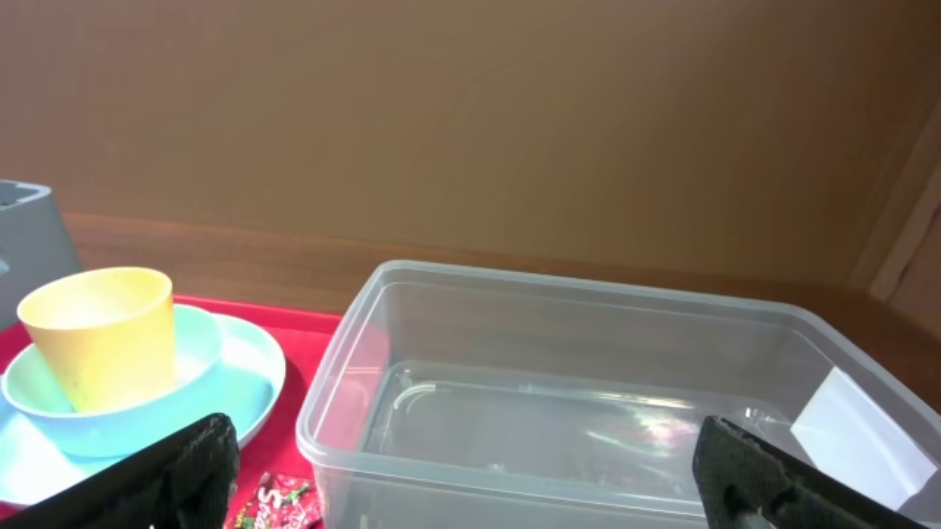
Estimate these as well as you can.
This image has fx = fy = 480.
From the tips of the fingers, how far is it to the plate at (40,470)? Round it. Say it as you would aloud.
Answer:
Thirty-two centimetres.
Which way is the small red printed snack wrapper from the gripper, left or right?
Answer:
Left.
How far do you have to raise or lower the gripper, in its own frame, to point straight at the small red printed snack wrapper? Round it. Say it as you would aloud.
Answer:
Sixteen centimetres down.
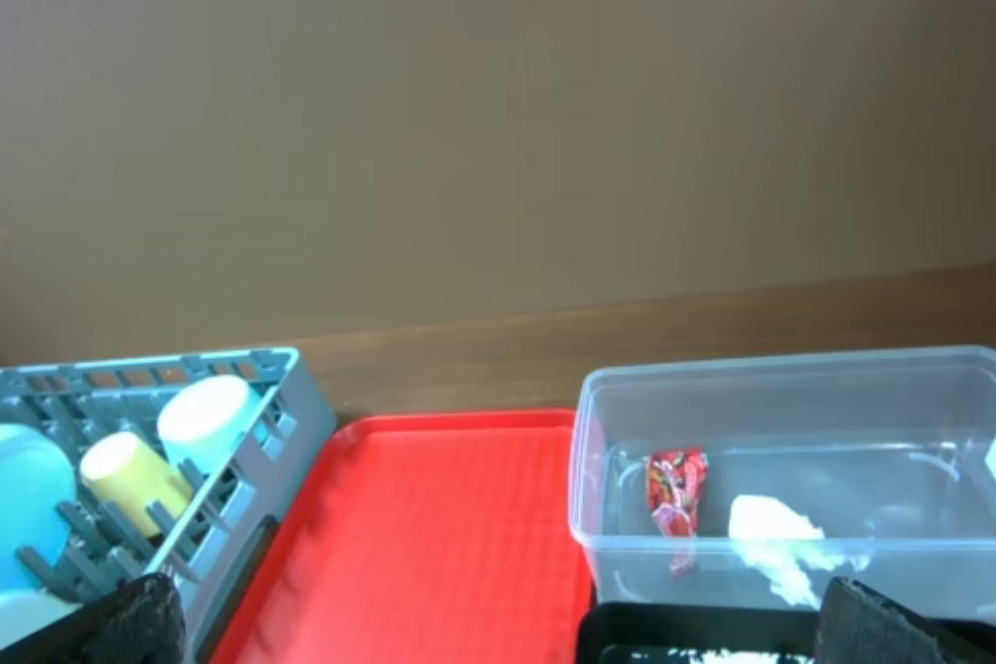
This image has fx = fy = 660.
From the tips of the fingers, how far is it to the black tray at (620,624)? Round it. Say it as you would aloud.
Answer:
Forty-one centimetres.
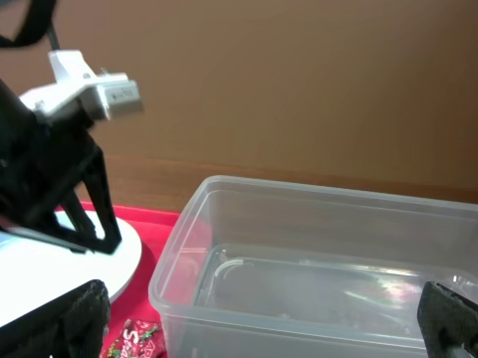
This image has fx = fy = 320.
From the tips of the fingers, how far is it to the plate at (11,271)? Round it. Say it as you would aloud.
Answer:
Thirty-five centimetres.
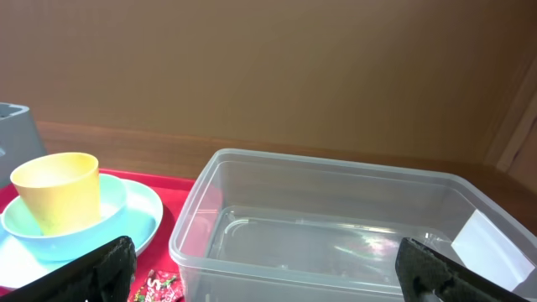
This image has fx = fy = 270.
From the tips of the fingers, how far is it to the plate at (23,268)? Round it. Say it as you would aloud.
Answer:
Thirty-two centimetres.
